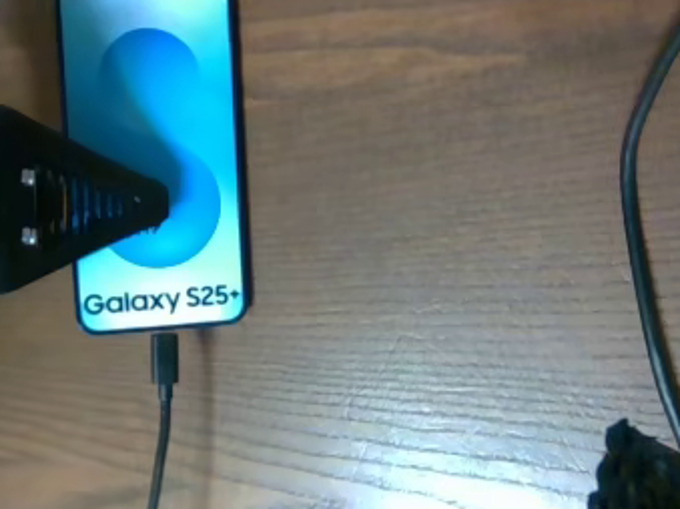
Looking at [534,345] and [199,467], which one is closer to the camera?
[534,345]

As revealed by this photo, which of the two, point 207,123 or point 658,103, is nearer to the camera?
point 658,103

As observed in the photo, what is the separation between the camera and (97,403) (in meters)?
0.331

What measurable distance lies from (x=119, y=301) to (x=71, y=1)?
5.17 inches

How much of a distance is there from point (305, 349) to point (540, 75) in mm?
143

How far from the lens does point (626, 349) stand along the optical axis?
244 mm

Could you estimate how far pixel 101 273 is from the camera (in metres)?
0.275

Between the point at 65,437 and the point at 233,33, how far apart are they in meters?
0.232

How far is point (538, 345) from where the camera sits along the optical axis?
25.4cm

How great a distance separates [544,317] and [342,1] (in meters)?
0.148

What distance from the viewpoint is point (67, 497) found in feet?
1.124

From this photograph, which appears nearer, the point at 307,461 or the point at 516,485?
the point at 516,485

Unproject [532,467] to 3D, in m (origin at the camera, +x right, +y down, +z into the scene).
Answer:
(0.072, 0.082, 0.258)

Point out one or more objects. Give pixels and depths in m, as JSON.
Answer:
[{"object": "screen", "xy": [153, 95], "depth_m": 0.275}, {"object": "phone", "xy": [157, 155], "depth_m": 0.277}]

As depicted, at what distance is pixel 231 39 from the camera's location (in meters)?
0.282

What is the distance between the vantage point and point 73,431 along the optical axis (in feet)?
1.108

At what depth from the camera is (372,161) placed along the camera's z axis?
27.1 cm

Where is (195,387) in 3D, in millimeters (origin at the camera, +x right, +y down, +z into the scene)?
(-70, 65, 308)
